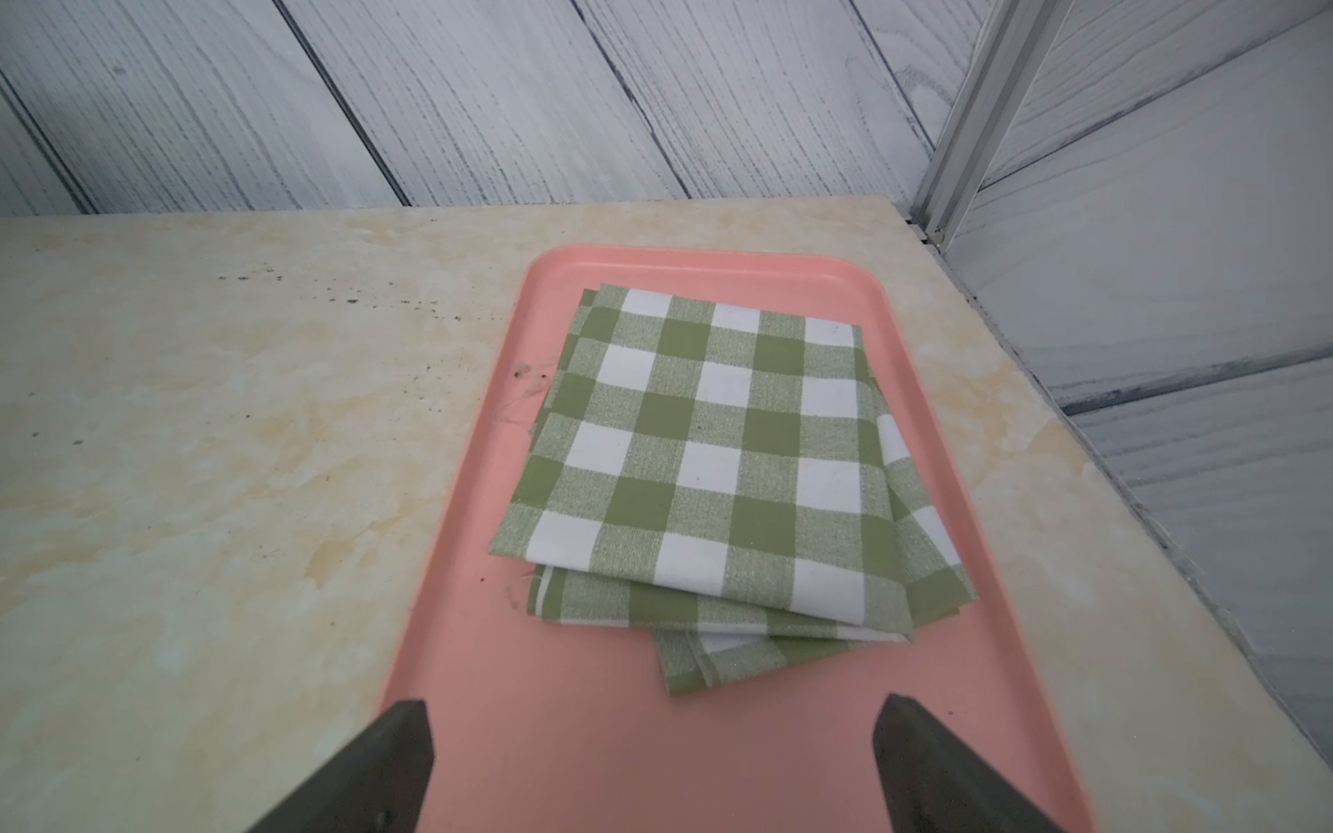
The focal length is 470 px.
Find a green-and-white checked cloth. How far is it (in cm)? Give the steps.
Location: (715, 475)
Opposite edges: (543, 414), (924, 490)
Apparent size = sqrt((924 - 543)**2 + (490 - 414)**2) = 389 px
Physical size ~ 16.2 cm
Depth = focal length * physical size / apparent size = 470 * 16.2 / 389 = 19.6 cm
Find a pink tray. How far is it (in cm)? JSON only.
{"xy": [566, 744], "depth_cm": 14.8}
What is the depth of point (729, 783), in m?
0.143
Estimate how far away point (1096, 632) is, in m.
0.170
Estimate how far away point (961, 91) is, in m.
0.329
